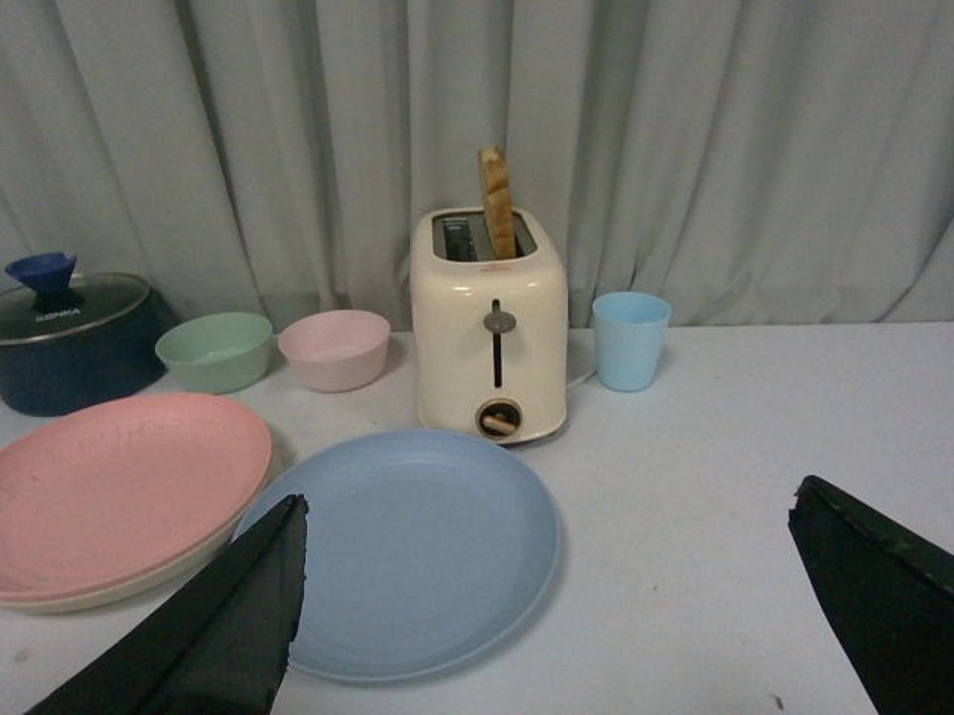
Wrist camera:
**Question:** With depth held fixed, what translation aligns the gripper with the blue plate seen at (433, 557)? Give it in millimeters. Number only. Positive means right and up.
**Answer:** (-40, -258)

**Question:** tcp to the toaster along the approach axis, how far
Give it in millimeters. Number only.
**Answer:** 331

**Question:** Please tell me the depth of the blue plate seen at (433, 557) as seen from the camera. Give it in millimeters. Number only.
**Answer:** 418

